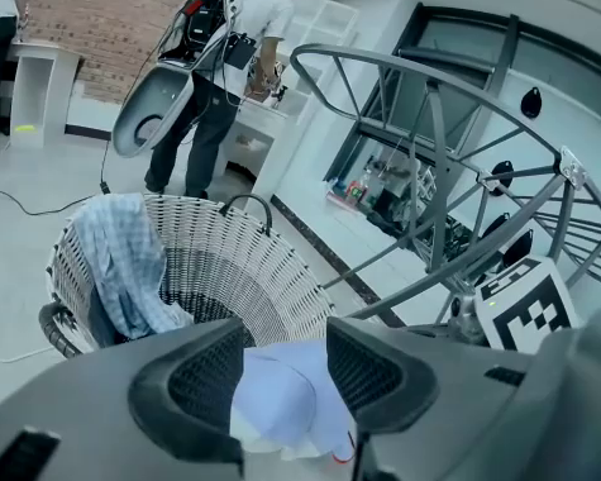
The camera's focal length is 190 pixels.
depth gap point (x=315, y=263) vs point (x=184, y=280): 87.4 cm
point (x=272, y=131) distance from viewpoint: 106.0 cm
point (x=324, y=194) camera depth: 145.9 cm
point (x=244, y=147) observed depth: 204.0 cm
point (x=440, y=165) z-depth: 29.8 cm
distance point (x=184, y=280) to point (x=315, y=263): 96.8 cm
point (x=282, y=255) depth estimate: 40.7 cm
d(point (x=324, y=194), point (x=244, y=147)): 125.9 cm
